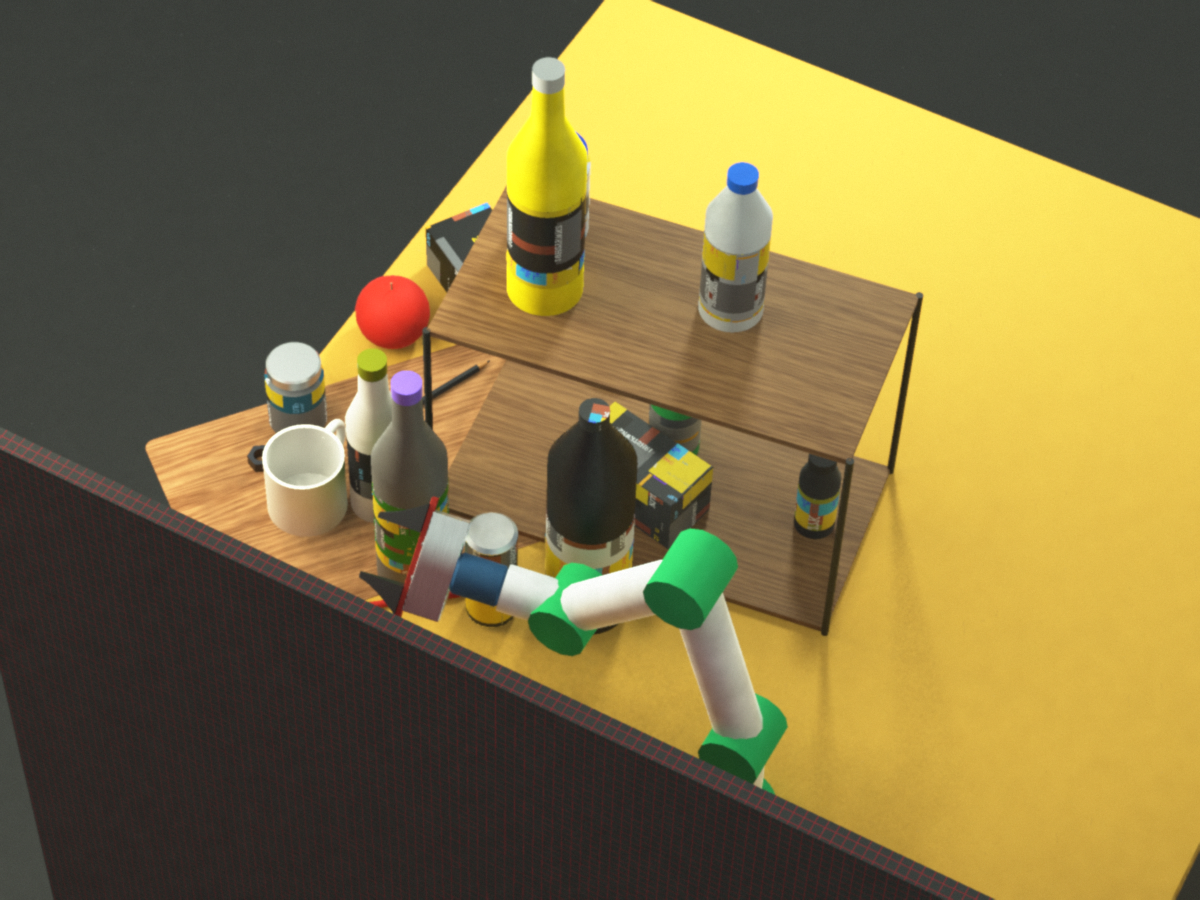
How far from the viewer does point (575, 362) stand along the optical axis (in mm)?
2921

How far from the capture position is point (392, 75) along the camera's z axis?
14.929 feet

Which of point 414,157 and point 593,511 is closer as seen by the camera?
point 593,511

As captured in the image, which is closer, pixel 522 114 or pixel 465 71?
pixel 522 114

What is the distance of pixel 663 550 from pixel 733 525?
0.267 feet

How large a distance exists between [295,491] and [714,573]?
1.947ft

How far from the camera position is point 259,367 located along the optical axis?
4.19 m

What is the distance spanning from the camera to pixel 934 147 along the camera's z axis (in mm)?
3513

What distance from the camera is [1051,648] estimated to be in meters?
3.07

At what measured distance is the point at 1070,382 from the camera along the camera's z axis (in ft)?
10.81

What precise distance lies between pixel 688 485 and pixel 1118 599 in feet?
1.52

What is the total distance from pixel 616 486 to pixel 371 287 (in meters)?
0.50

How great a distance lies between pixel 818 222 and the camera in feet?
11.27

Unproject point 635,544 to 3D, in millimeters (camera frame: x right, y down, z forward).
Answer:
(37, 99, 3133)

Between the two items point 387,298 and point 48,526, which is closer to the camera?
point 48,526

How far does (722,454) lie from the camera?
126.38 inches

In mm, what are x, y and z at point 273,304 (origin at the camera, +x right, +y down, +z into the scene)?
(-464, -207, 4260)
